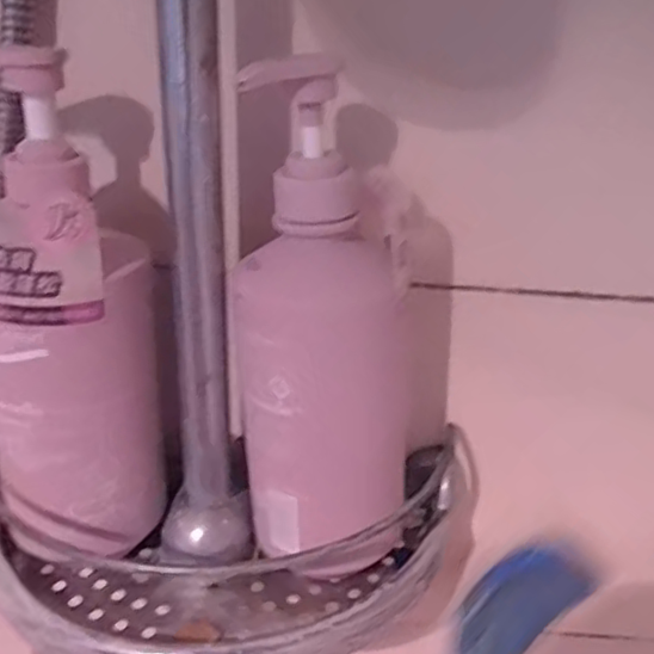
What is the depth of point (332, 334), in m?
0.30
